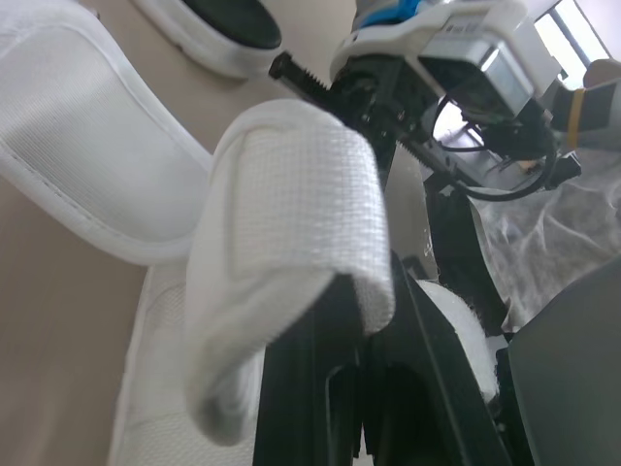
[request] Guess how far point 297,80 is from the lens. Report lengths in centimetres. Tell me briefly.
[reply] Roughly 19.9 cm.
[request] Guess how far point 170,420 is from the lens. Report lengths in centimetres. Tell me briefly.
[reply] Roughly 12.1 cm.
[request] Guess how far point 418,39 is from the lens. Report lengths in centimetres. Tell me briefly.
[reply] Roughly 17.6 cm.
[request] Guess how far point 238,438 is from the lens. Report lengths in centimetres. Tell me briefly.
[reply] Roughly 6.8 cm.
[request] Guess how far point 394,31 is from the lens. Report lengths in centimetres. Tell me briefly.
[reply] Roughly 18.6 cm.
